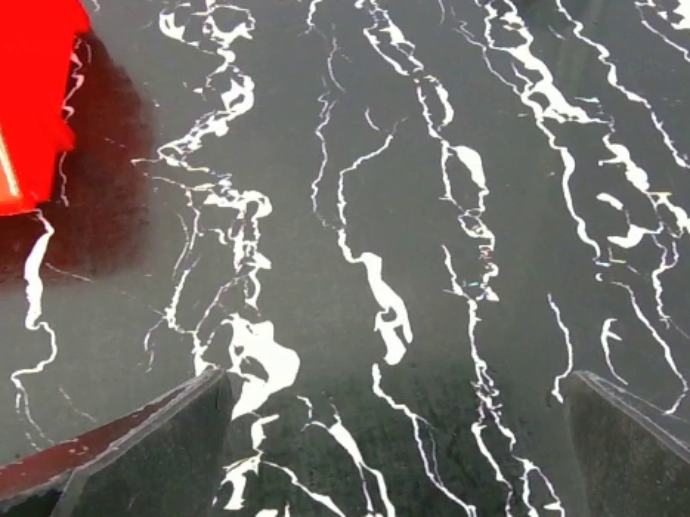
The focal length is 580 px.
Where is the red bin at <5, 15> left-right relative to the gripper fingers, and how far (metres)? Left by 0.159 metres.
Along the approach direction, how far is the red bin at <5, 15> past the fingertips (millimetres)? 160 millimetres.
